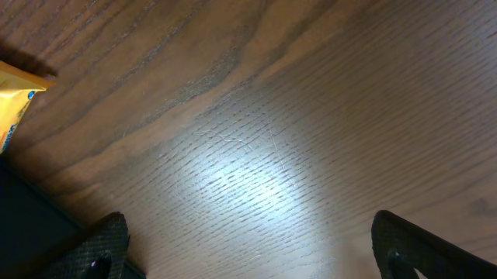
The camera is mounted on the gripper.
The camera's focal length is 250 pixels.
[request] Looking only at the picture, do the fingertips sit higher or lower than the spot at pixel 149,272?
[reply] higher
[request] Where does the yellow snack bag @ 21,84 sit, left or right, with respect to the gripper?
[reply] left
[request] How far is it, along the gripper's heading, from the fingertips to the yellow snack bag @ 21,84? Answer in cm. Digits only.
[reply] 6.9
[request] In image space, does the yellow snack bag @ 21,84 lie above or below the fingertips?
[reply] above
